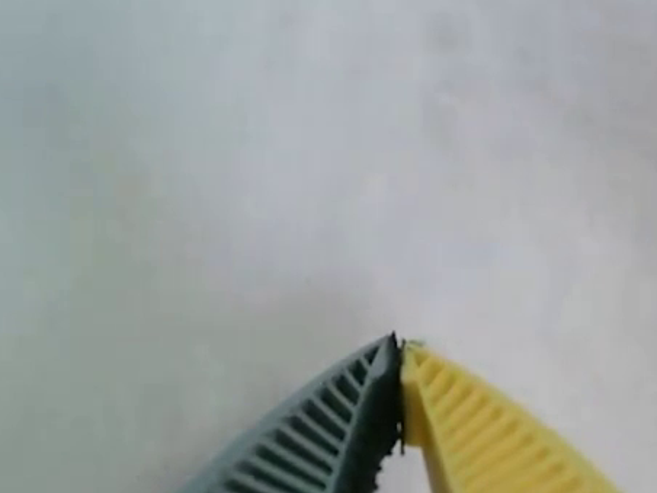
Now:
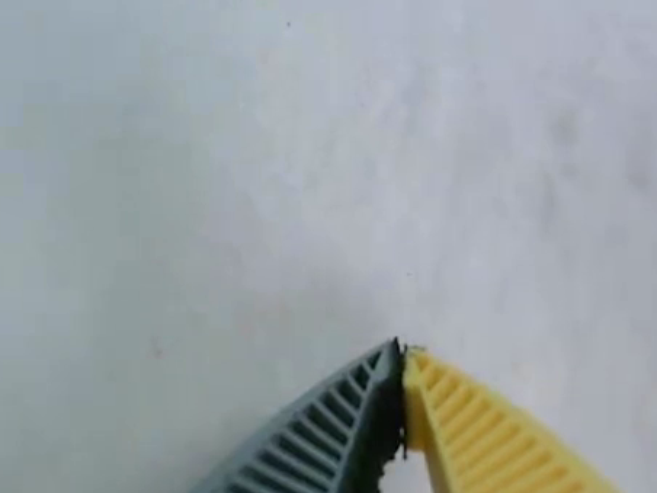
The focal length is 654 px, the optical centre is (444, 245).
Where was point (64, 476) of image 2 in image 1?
out of view
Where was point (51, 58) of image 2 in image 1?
out of view
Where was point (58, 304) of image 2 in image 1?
out of view
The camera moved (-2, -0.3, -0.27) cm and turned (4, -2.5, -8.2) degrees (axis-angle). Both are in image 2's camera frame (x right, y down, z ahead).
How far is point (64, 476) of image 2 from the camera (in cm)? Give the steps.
In image 1: out of view, so can't triangulate
Depth by eye ≈ 15.5 cm
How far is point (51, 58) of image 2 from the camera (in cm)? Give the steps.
In image 1: out of view, so can't triangulate
Depth by eye ≈ 19.3 cm
